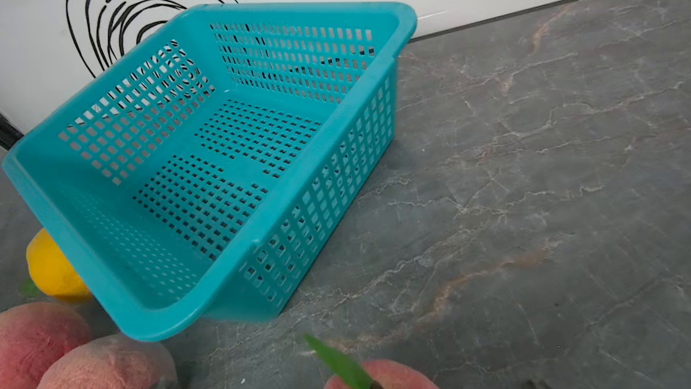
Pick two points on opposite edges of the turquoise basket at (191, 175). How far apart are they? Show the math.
Actual size ≈ 26.0 cm
Edge pixels: (82, 279), (415, 15)
Apparent size = √((415 − 82)² + (279 − 15)²) = 425 px
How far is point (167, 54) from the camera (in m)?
0.444
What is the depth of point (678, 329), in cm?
18.1
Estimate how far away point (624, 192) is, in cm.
23.4
